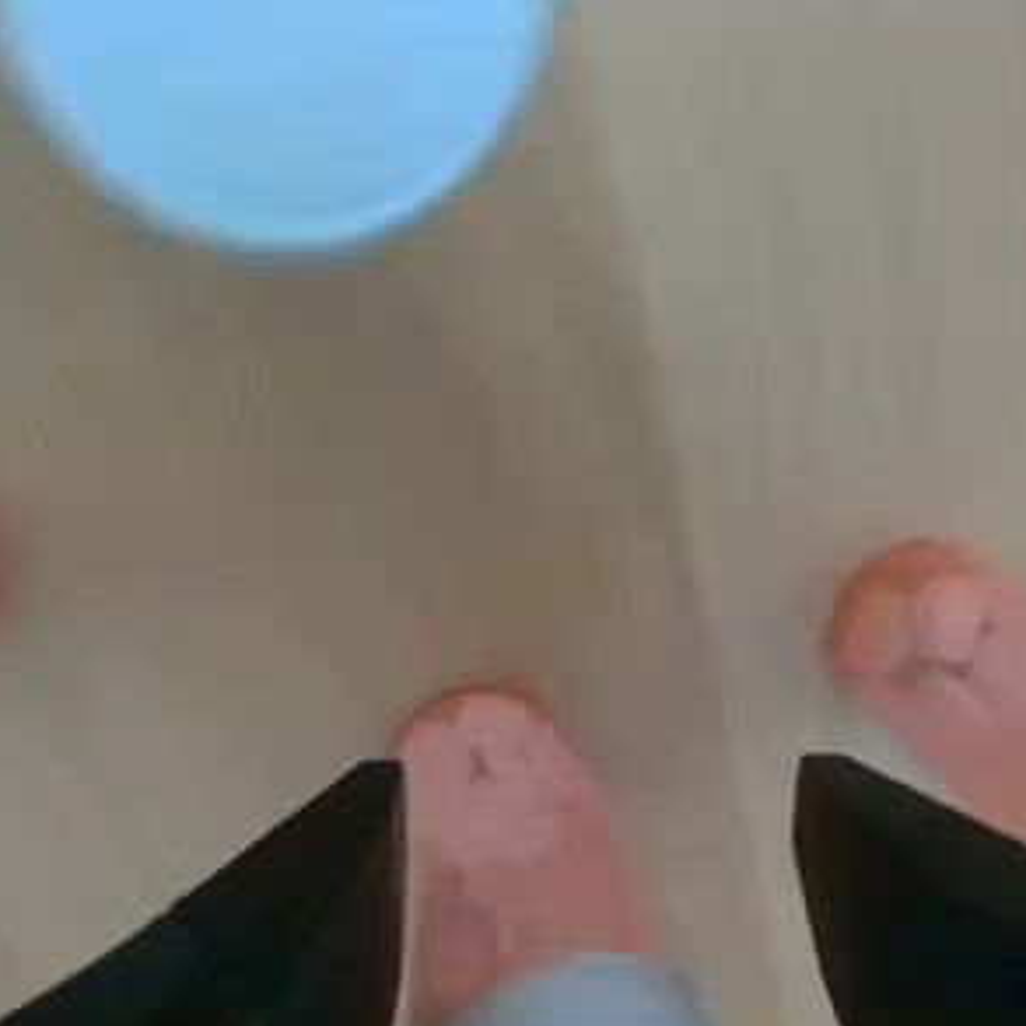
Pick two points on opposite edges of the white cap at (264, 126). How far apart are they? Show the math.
Real size ≈ 2.2 cm
Edge pixels: (47, 126), (502, 126)
Size in pixels = 502 - 47 = 455 px
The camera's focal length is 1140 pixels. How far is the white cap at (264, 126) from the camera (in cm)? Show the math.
Distance = focal length × real size / size in pixels = 1140 × 2.2 / 455 = 5.5 cm
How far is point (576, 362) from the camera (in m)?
0.12
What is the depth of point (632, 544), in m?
0.13
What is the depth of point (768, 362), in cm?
12.5
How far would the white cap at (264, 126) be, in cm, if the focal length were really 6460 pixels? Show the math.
Distance = focal length × real size / size in pixels = 6460 × 2.2 / 455 = 31.2 cm
